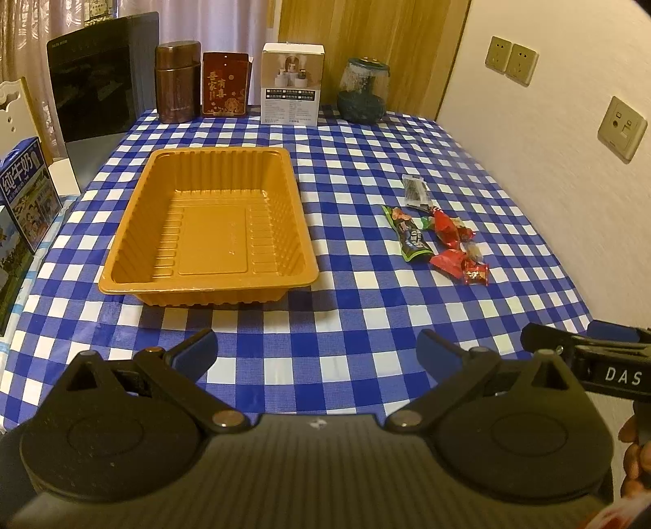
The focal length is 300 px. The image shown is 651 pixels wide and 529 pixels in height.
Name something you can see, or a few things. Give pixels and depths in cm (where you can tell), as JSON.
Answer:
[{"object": "green-black packet", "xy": [412, 238], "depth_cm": 40.9}, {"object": "brown canister", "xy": [177, 81], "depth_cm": 55.2}, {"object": "glass jar", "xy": [362, 91]}, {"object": "empty orange plastic tray", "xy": [121, 281], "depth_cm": 26.1}, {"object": "white box", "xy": [290, 83], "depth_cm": 58.5}, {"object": "red box", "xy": [225, 84], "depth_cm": 59.4}]

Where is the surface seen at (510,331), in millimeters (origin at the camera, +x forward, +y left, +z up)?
(334, -257, -98)

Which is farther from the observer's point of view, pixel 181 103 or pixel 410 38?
pixel 410 38

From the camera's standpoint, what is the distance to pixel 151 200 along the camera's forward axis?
0.357 metres

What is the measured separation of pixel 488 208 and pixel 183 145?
0.630 metres

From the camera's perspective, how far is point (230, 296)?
0.989 feet

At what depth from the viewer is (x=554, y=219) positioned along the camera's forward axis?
0.460 metres

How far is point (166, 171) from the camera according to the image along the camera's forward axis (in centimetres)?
41.2

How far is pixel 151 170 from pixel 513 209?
2.216 feet

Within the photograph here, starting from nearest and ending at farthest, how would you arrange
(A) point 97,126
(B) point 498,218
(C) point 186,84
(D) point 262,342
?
(D) point 262,342 → (B) point 498,218 → (C) point 186,84 → (A) point 97,126

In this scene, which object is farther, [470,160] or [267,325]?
[470,160]

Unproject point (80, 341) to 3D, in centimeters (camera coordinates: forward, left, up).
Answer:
(24.8, 25.8, -9.2)

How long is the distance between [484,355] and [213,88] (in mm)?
729

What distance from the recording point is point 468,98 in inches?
26.66

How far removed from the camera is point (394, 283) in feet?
1.210

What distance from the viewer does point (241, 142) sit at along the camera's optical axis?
578 mm

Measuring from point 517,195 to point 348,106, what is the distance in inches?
18.00

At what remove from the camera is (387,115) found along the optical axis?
2.583 feet
